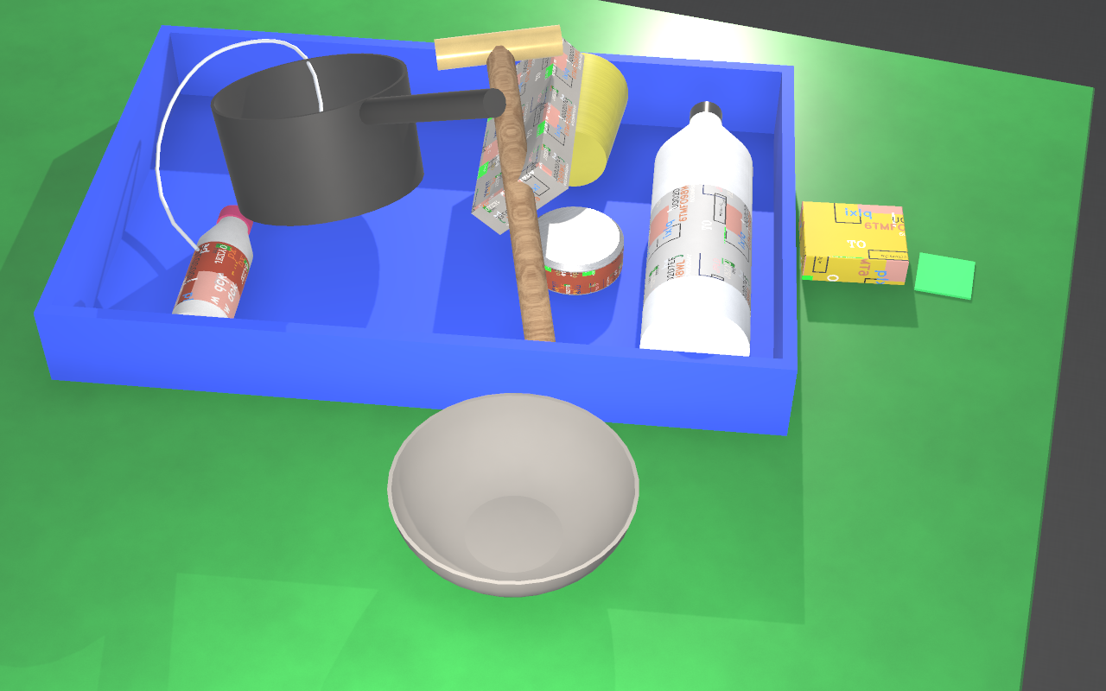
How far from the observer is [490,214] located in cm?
148.2

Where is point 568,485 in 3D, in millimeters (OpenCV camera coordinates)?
(12, 108, 1324)

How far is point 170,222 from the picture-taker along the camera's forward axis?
1.550m

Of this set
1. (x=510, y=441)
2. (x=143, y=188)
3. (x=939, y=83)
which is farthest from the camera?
(x=939, y=83)

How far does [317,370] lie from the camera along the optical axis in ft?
4.515

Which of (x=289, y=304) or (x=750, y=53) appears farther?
(x=750, y=53)

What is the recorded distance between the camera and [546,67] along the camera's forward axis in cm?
152.9

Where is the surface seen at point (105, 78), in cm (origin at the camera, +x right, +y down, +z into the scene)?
(-44.2, -26.5, 170.8)

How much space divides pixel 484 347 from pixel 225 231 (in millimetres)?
277

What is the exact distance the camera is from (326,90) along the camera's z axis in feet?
5.118

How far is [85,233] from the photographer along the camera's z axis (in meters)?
1.435

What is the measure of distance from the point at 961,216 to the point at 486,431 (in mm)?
522

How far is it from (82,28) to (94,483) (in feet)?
2.046

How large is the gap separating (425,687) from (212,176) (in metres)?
0.600

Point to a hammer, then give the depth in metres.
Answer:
(513, 154), 1.459 metres

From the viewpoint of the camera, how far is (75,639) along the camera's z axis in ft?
4.039

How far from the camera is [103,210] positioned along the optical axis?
4.848 ft

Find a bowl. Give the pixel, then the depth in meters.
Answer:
(513, 493), 1.327 meters
